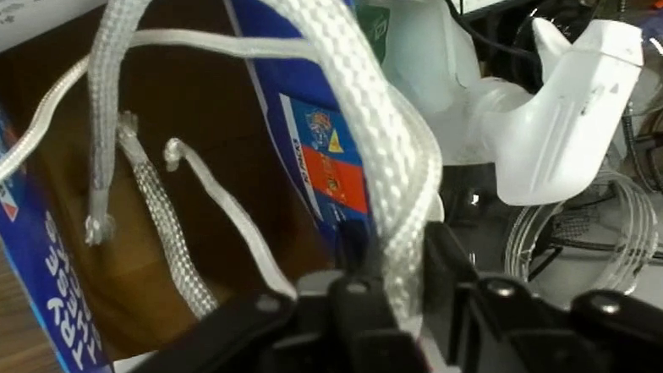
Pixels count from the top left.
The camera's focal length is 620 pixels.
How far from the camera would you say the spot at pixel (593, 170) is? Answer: 30.0 cm.
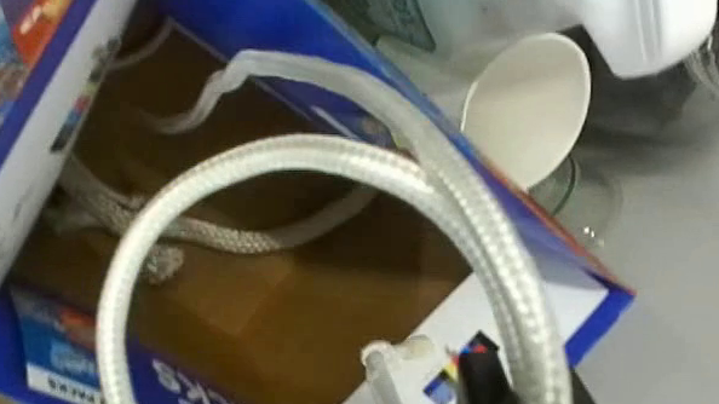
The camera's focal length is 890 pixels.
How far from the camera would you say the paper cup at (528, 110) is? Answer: 51.4 cm.
